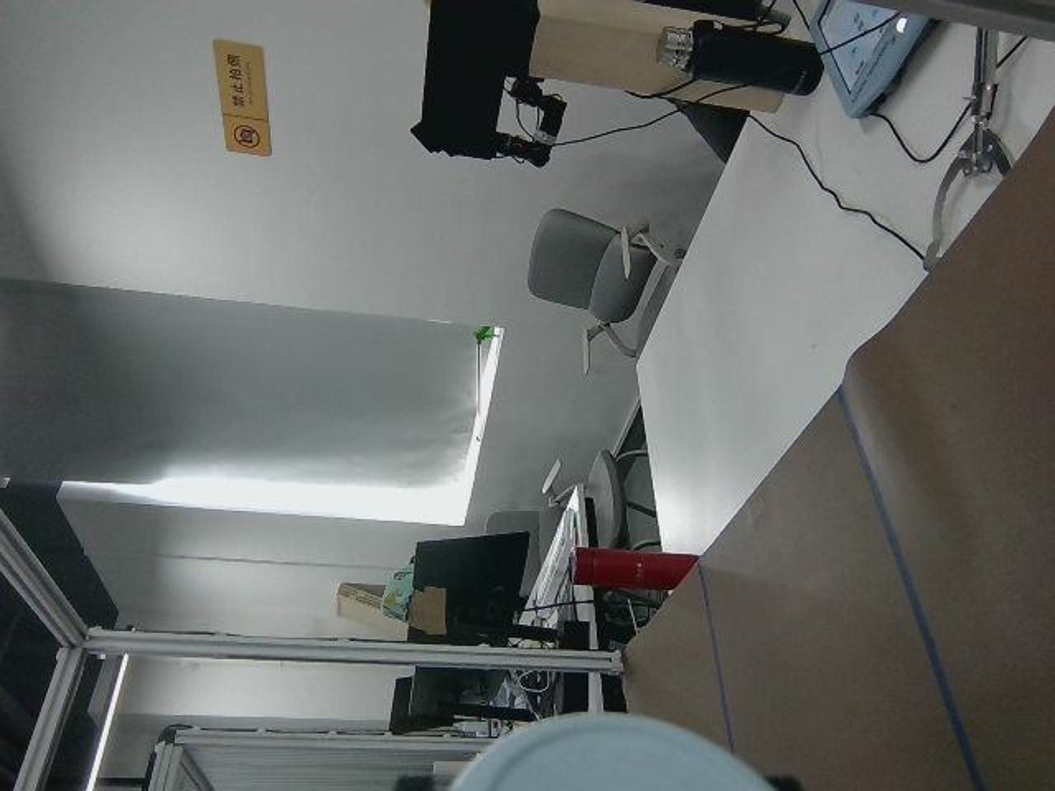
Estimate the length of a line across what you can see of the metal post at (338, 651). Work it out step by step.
Real size ≈ 89.5 cm
Opposite edges: (86, 640), (621, 664)
Apparent size = √((621 - 86)² + (664 - 640)²) = 536 px
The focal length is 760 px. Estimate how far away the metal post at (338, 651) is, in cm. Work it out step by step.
Distance from the camera = focal length × real size / apparent size = 760 × 89.5 / 536 = 126.9 cm
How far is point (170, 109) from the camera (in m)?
2.620
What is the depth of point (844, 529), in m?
0.735
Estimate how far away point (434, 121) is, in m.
1.191
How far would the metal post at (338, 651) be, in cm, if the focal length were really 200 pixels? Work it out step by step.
Distance from the camera = focal length × real size / apparent size = 200 × 89.5 / 536 = 33.4 cm
